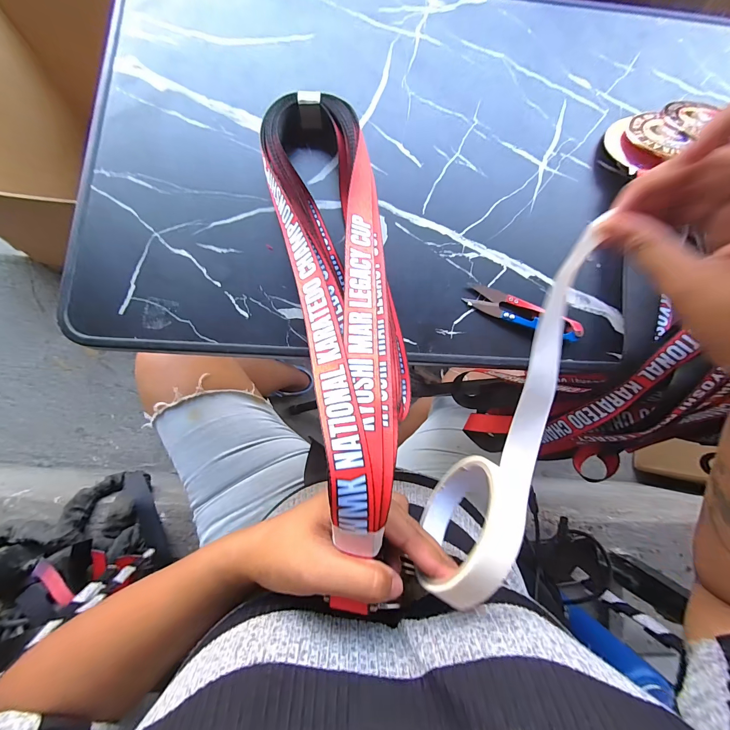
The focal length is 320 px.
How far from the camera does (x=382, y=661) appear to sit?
7.41 inches

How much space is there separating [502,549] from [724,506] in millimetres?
172

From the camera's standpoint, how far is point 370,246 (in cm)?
25.7

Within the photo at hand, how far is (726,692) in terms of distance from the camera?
18.8cm

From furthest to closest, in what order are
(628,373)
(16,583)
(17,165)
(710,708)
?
(17,165) > (16,583) > (628,373) > (710,708)

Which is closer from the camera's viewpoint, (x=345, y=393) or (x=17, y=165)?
(x=345, y=393)

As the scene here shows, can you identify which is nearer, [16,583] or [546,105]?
[546,105]

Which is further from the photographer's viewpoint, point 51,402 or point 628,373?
point 51,402

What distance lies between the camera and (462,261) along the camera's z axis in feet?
0.95

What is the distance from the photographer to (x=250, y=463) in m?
0.45

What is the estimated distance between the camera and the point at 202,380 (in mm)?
463

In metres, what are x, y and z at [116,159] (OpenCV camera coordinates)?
(-0.215, -0.177, 0.280)

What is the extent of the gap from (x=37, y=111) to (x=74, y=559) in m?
0.89

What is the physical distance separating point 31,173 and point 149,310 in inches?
30.30

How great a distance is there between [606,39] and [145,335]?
544 millimetres

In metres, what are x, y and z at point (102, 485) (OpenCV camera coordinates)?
(-0.455, 0.209, 0.562)

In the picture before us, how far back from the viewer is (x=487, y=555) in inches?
6.78

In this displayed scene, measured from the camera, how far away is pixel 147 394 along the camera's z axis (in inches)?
18.18

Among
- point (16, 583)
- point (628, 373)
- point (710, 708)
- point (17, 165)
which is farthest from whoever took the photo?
point (17, 165)

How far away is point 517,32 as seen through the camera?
13.12 inches

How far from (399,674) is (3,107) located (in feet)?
3.54

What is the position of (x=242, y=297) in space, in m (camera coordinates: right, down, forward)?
(-0.102, -0.056, 0.270)

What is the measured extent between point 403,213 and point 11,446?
95.8 centimetres
